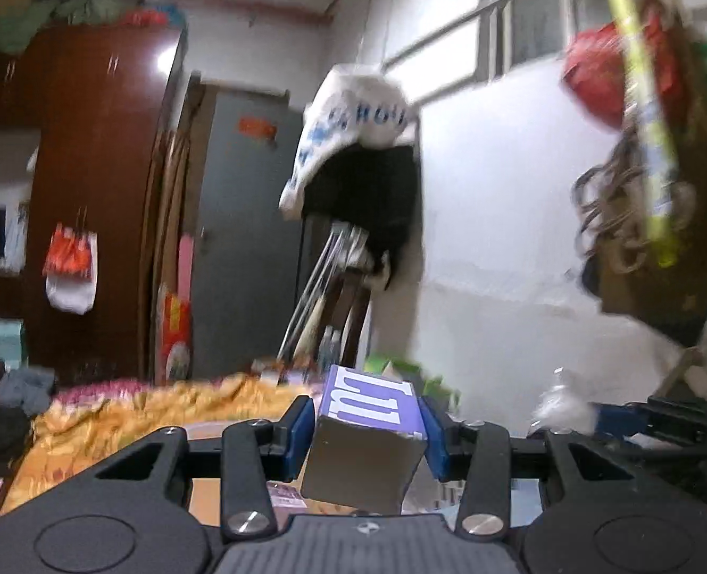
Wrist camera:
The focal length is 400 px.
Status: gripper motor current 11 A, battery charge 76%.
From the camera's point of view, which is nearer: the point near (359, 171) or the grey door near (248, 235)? The point near (359, 171) is closest.
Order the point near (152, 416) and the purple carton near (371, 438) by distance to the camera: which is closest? It looks like the purple carton is nearer.
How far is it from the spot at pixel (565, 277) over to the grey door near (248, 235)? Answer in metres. 2.19 meters
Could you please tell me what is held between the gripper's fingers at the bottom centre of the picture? A small box with a purple side
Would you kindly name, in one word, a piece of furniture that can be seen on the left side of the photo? Wardrobe
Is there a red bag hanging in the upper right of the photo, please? Yes, there is.
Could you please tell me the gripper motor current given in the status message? The gripper motor current is 11 A.
